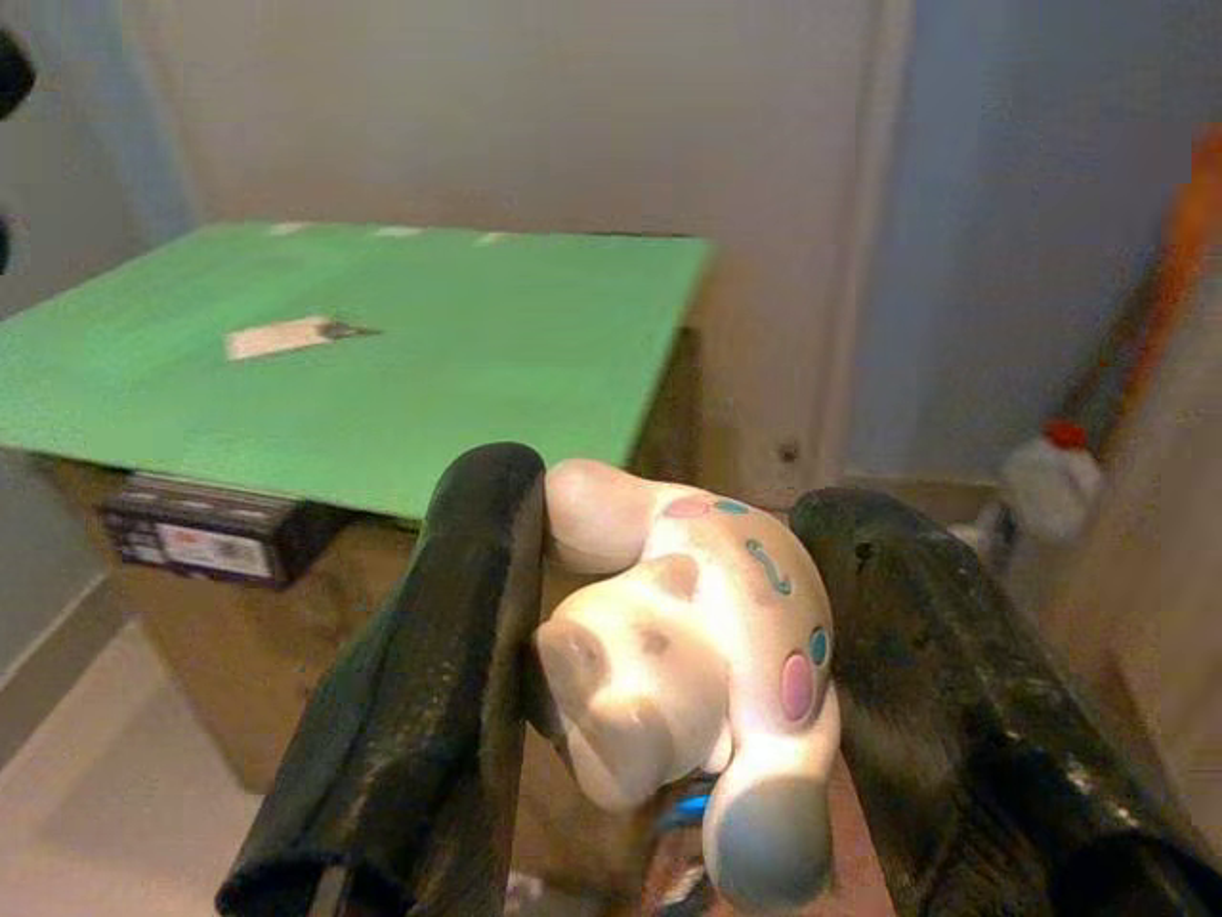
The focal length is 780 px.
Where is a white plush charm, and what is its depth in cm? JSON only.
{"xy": [676, 650], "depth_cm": 7.7}
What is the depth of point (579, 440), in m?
0.492
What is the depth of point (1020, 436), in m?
1.006
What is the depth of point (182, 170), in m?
1.050
